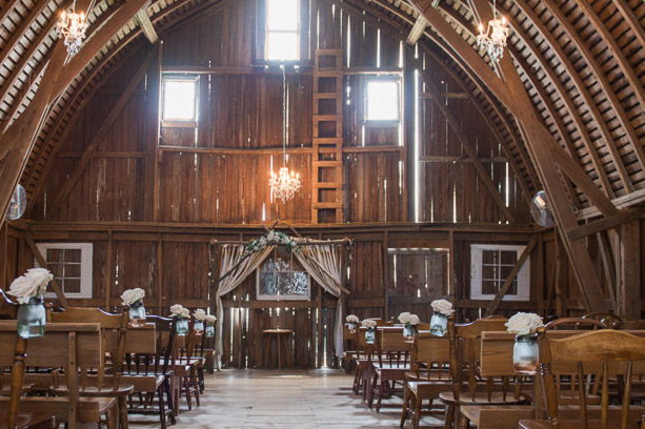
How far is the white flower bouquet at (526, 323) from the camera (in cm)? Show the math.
Edges: (505, 324), (543, 322)
True size ≈ 19.7 cm
Size in pixels = √((543 − 505)² + (324 − 322)²) = 38 px
Focal length ≈ 650 px
Distance from the camera = focal length × true size / size in pixels = 650 × 19.7 / 38 = 337.0 cm
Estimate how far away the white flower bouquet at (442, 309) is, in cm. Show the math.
Edges: (430, 303), (454, 310)
True size ≈ 20.4 cm
Size in pixels = √((454 − 430)² + (310 − 303)²) = 25 px
Distance from the camera = focal length × true size / size in pixels = 650 × 20.4 / 25 = 530.4 cm
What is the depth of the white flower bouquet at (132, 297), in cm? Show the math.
Edges: (120, 296), (145, 296)
True size ≈ 22.3 cm
Size in pixels = 145 − 120 = 25 px
Distance from the camera = focal length × true size / size in pixels = 650 × 22.3 / 25 = 579.8 cm
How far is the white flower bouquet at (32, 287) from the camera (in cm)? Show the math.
Edges: (13, 298), (49, 271)
True size ≈ 24.1 cm
Size in pixels = √((49 − 13)² + (298 − 271)²) = 45 px
Distance from the camera = focal length × true size / size in pixels = 650 × 24.1 / 45 = 348.1 cm
